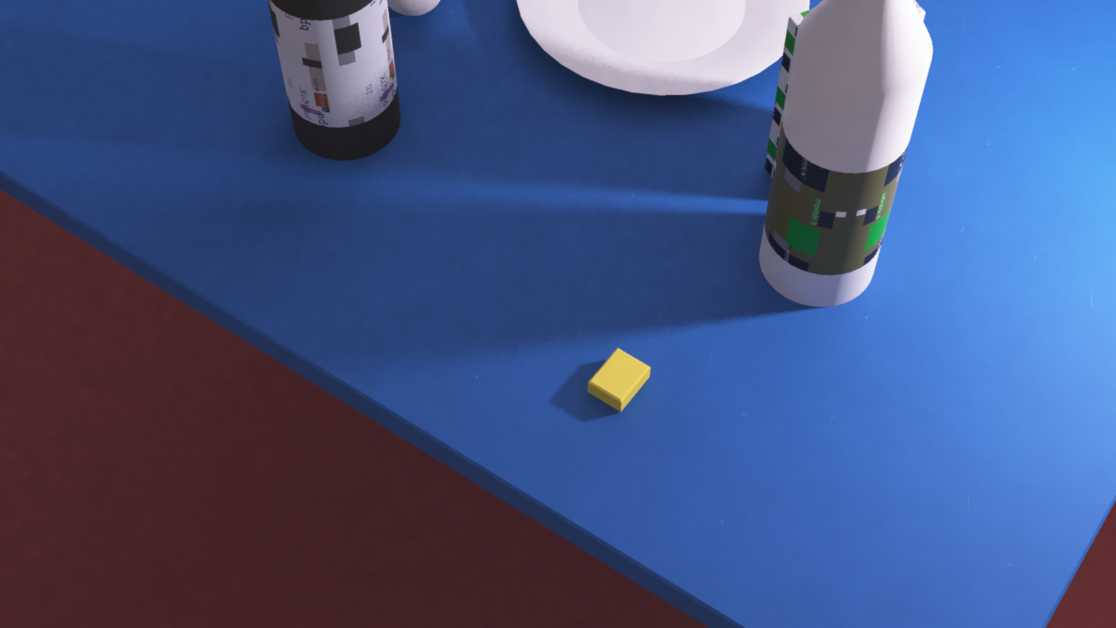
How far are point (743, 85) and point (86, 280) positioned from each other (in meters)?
1.308

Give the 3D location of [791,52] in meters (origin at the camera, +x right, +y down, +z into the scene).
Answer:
(0.170, -0.190, 1.153)

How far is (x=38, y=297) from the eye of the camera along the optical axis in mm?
2296

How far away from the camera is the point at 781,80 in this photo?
118.5 cm

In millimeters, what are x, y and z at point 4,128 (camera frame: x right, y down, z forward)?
(-453, -152, 1297)

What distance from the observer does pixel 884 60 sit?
99.4 centimetres

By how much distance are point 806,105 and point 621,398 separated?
0.806 ft

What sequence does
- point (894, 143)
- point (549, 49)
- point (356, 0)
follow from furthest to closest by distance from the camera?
point (549, 49), point (356, 0), point (894, 143)

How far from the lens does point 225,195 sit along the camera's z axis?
125.6 cm

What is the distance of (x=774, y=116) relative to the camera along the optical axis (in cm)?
121.9

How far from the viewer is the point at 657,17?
1.365m

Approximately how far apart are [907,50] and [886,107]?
0.130ft

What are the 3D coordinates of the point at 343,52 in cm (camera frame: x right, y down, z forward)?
(-15.9, -19.5, 117.9)

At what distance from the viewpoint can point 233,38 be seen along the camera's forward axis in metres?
1.356

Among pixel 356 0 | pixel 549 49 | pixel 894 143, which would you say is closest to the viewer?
pixel 894 143

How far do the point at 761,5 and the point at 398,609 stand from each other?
3.236 feet

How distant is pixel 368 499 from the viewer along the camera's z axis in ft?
6.906

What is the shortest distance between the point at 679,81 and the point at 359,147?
0.879 feet

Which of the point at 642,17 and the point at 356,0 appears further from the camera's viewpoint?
the point at 642,17

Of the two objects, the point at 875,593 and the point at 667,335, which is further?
the point at 667,335

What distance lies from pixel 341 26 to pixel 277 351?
0.802ft

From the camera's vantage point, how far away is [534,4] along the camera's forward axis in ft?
4.448
